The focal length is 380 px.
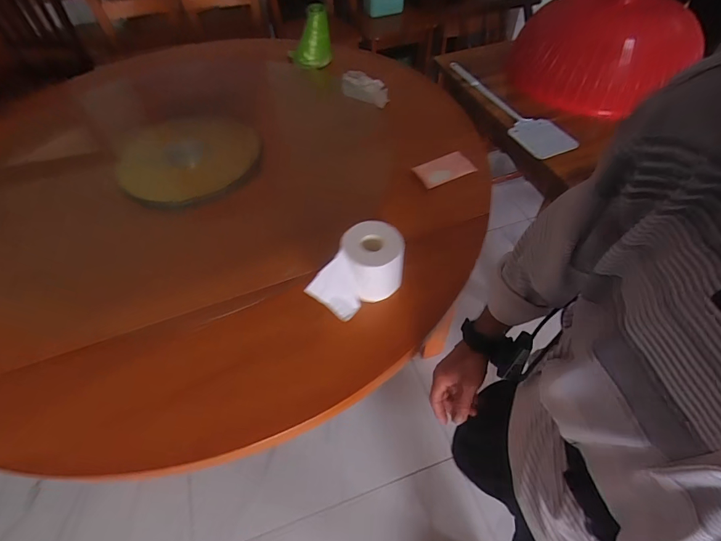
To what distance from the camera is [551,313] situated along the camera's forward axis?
0.496m

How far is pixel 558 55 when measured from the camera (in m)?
1.025

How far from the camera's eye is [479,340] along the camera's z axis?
552 mm

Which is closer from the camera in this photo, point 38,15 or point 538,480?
point 538,480

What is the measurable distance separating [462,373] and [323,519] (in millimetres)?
849

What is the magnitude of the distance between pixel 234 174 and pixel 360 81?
413mm

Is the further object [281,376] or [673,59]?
[673,59]

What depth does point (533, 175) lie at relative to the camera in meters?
1.011

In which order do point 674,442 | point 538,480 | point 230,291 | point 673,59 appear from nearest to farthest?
point 674,442 < point 538,480 < point 230,291 < point 673,59

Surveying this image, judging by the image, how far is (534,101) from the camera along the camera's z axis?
1121mm

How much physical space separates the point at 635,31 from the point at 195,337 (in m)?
1.237

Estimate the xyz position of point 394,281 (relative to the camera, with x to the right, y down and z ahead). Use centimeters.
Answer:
(6.0, 1.9, 66.9)

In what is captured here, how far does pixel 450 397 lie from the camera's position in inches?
23.28

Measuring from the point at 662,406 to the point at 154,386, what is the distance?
0.616 meters

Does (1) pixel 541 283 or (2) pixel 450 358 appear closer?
(1) pixel 541 283

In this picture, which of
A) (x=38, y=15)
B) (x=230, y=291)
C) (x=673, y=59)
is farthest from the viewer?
(x=38, y=15)

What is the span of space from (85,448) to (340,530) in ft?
2.688

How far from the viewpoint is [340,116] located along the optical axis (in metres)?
1.014

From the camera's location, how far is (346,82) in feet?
3.364

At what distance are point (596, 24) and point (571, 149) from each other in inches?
12.04

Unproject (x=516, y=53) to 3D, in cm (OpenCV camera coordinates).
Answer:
(45.7, -63.5, 112.3)

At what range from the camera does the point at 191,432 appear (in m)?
0.557

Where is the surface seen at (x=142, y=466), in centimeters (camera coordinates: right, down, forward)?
(-30.1, 27.0, 53.1)
